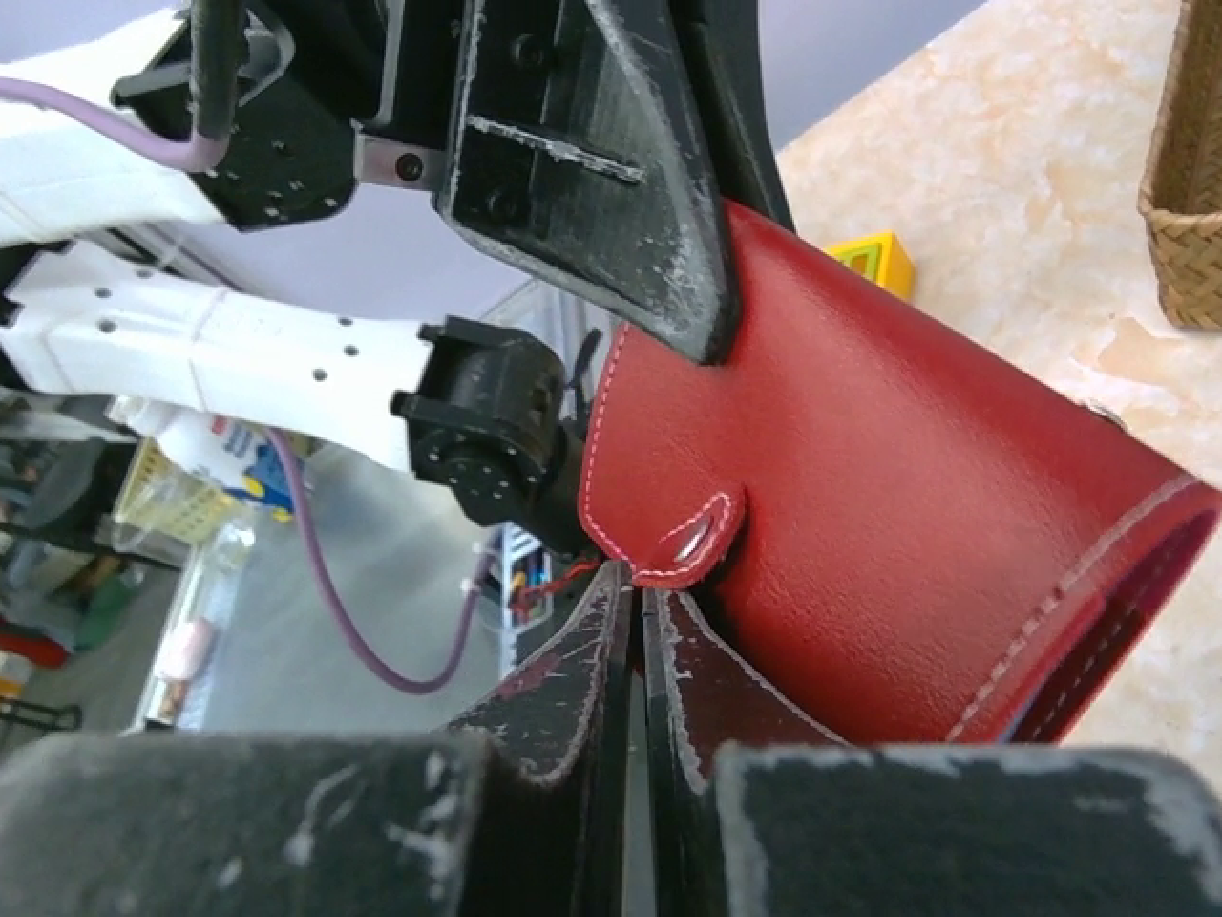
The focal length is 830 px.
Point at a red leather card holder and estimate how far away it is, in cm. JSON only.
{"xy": [934, 539], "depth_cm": 10.1}
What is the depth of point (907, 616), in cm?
10.3
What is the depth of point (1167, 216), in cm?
30.9
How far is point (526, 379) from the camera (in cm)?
41.8
